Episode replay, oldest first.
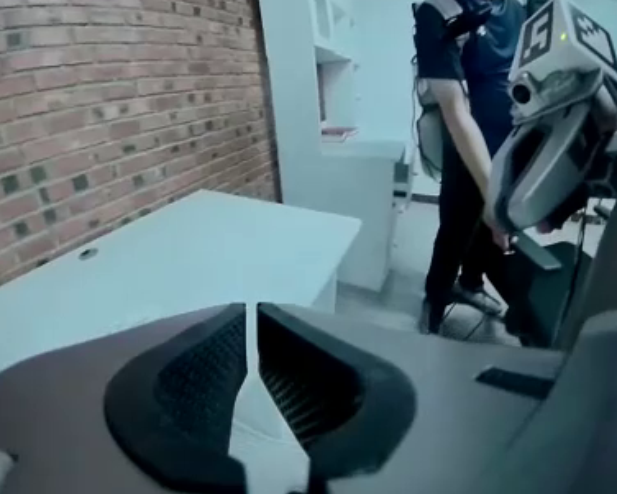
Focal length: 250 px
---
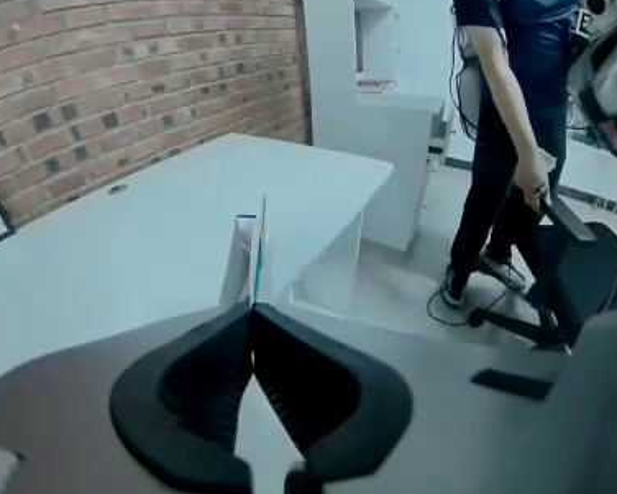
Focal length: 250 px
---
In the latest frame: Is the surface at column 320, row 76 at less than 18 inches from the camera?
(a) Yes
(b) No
(b) No
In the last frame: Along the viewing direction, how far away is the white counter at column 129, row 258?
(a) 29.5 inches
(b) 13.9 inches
(b) 13.9 inches
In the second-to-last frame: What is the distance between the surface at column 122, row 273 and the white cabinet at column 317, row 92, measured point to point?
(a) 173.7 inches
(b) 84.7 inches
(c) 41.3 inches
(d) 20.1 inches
(c) 41.3 inches
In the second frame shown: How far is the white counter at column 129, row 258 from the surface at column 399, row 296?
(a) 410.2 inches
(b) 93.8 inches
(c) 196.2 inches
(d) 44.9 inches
(d) 44.9 inches
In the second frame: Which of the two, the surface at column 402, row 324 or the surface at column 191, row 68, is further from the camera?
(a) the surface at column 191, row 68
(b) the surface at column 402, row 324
(b) the surface at column 402, row 324
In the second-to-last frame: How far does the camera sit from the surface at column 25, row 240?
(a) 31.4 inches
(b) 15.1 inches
(b) 15.1 inches
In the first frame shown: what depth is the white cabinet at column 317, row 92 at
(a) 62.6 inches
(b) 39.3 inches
(b) 39.3 inches
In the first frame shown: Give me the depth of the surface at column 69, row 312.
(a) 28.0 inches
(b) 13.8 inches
(b) 13.8 inches
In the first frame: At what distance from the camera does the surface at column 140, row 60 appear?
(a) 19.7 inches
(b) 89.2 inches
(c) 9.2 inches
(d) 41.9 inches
(a) 19.7 inches
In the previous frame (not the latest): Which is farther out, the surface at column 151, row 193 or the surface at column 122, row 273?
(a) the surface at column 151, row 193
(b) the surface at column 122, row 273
(a) the surface at column 151, row 193
